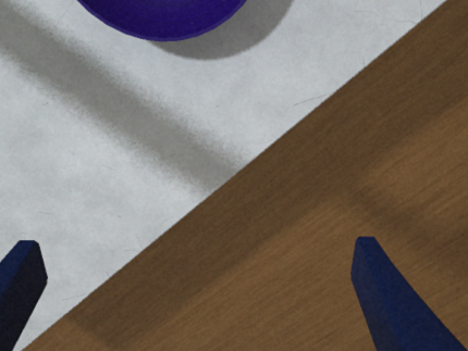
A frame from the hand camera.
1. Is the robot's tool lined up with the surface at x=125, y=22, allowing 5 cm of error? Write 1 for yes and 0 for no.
0
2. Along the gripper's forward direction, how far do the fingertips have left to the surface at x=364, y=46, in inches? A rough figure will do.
~13 in.
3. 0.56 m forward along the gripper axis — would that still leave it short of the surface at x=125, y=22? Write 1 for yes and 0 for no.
0
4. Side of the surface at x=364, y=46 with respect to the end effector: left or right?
Right.
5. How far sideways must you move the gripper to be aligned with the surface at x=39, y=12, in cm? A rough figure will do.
16 cm to the left.
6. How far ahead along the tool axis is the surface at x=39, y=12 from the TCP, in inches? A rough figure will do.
~14 in.
